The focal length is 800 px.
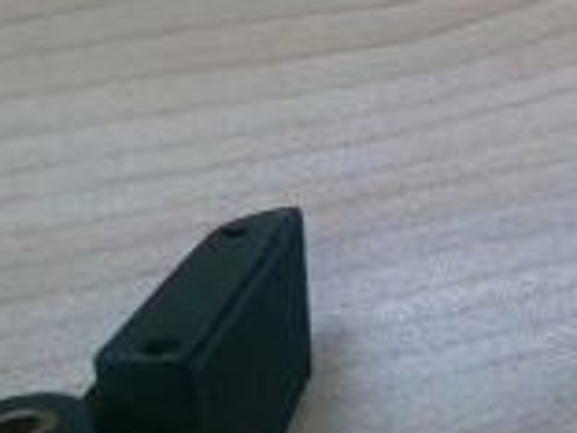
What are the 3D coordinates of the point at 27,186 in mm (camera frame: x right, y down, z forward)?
(-38, -4, 133)

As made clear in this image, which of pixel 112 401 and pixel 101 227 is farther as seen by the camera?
pixel 101 227

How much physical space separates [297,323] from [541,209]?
1.73 inches

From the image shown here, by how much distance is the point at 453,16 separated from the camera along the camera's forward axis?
5.38 inches

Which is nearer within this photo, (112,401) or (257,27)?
(112,401)

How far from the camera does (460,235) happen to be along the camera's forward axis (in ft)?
0.38

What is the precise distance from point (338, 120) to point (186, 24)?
3.4cm

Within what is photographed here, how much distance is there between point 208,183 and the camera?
12.8 cm

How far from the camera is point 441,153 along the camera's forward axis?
123mm

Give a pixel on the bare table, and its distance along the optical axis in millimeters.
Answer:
(467,20), 135 millimeters

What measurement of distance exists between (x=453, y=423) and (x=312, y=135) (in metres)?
0.05

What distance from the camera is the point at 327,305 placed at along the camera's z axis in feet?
0.38

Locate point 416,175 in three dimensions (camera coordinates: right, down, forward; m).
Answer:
(0.020, -0.006, 0.122)

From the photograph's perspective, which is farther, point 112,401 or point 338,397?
point 338,397

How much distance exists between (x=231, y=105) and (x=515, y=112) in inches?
1.81

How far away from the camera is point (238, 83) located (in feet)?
0.45

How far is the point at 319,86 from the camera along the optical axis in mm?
134

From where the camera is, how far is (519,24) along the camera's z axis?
133 mm
